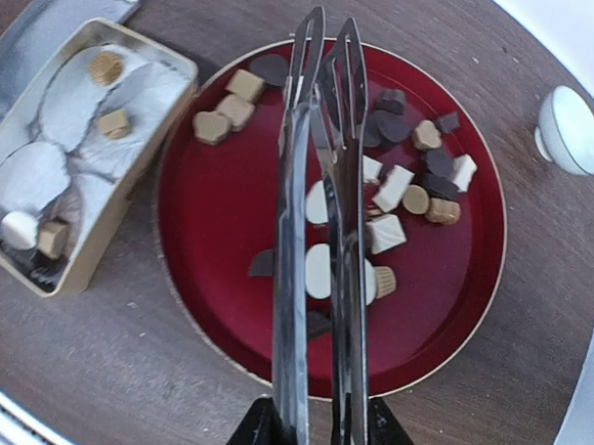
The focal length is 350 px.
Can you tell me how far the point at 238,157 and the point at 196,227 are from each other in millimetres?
64

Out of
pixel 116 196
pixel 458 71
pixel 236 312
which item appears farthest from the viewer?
pixel 458 71

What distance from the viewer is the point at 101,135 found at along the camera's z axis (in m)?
0.240

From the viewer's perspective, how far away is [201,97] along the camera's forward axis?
0.247 metres

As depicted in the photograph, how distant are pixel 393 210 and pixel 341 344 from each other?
0.728ft

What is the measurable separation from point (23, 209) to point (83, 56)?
0.135 meters

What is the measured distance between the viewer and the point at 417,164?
0.299 metres

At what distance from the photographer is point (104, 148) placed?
0.793 ft

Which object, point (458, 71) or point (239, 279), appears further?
point (458, 71)

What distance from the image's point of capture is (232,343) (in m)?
0.238

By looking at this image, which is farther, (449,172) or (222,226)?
(449,172)

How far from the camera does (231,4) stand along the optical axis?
294 mm

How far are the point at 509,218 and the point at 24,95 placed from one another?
1.501 ft

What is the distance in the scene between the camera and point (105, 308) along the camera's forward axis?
0.231 m

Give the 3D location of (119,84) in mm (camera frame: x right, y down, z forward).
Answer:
(-133, -102, 222)

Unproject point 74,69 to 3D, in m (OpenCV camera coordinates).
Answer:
(-0.187, -0.127, 0.230)

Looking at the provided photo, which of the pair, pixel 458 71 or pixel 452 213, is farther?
pixel 458 71

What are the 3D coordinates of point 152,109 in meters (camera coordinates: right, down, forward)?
(-0.117, -0.090, 0.254)

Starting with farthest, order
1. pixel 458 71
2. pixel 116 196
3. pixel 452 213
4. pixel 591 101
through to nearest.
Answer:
pixel 591 101 > pixel 458 71 > pixel 452 213 > pixel 116 196

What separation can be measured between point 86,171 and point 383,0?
353mm

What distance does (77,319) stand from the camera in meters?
0.224

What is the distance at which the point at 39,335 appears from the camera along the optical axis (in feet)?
0.704
